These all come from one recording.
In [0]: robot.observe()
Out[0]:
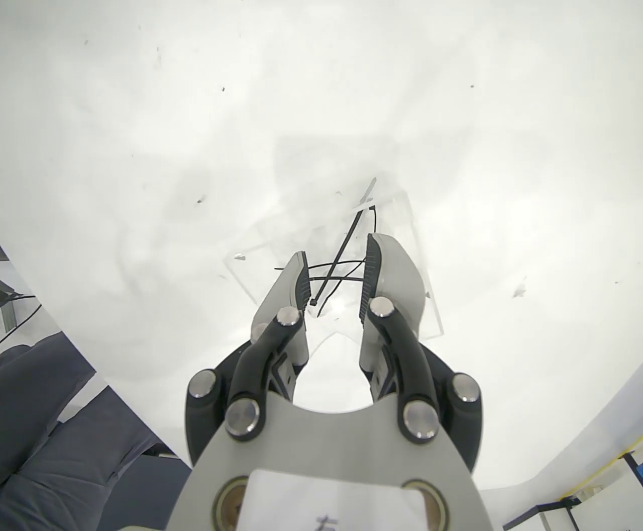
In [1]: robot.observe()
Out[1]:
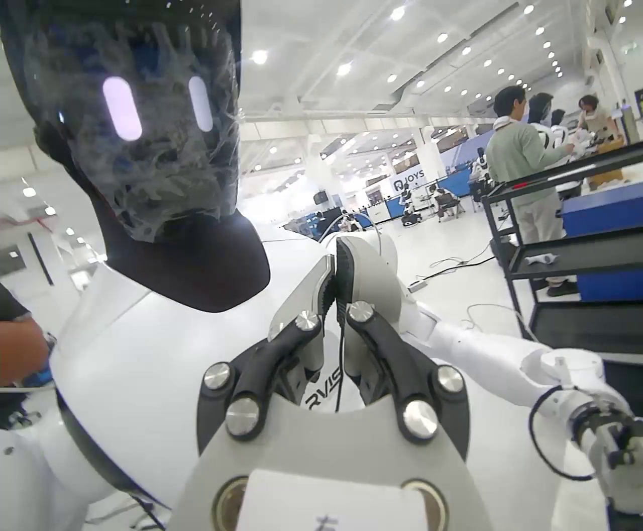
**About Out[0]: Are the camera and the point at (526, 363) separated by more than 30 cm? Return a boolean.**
false

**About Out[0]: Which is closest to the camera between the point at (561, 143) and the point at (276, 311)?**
point at (276, 311)

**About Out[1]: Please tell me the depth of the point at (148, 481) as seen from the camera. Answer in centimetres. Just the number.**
15.1

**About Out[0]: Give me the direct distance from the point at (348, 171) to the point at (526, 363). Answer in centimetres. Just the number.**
23.3

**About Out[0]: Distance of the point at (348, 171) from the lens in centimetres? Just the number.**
13.0

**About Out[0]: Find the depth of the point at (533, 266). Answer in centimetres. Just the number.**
15.7

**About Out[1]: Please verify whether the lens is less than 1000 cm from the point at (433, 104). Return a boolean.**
true

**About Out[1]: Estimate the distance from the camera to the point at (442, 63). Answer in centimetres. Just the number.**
504.5

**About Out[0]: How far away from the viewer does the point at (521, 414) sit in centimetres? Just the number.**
25.2

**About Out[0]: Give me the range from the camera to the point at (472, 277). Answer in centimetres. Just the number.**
16.2

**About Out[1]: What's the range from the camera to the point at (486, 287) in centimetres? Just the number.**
275.6

